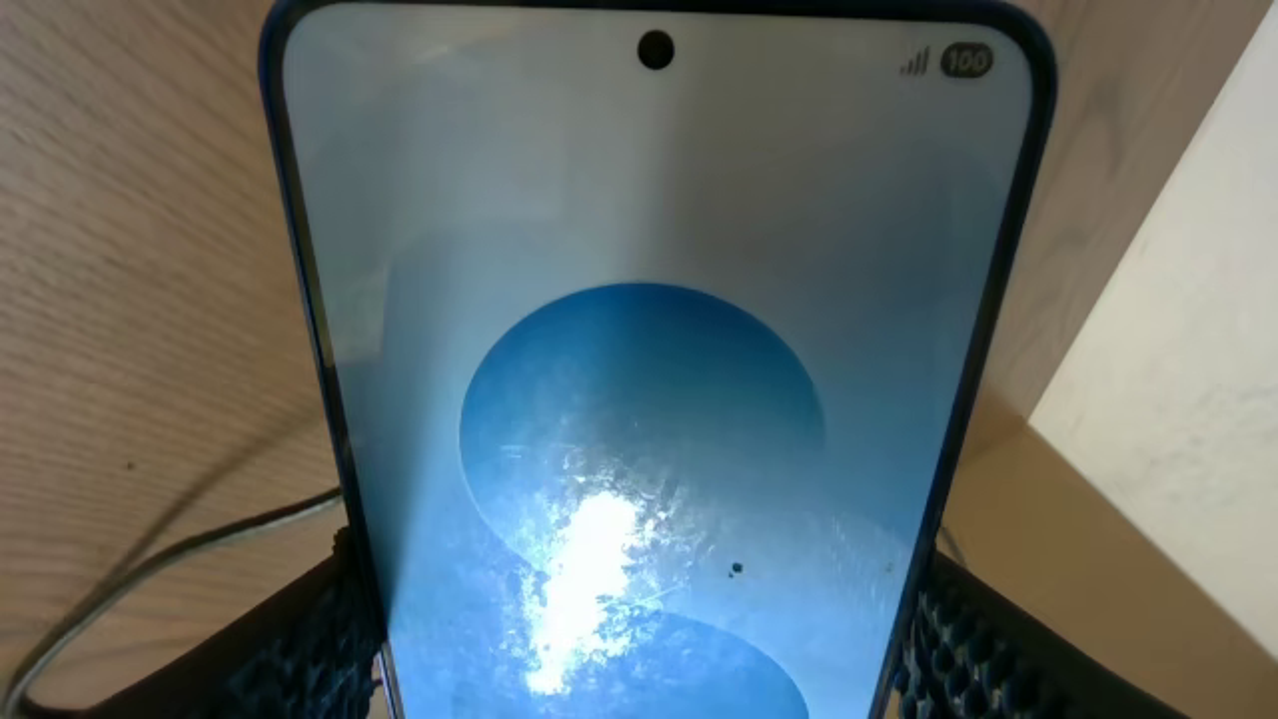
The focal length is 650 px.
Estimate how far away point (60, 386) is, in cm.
14.5
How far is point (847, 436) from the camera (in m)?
0.08
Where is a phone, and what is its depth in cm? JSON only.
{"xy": [653, 208], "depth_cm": 6.8}
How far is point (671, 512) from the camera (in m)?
0.08
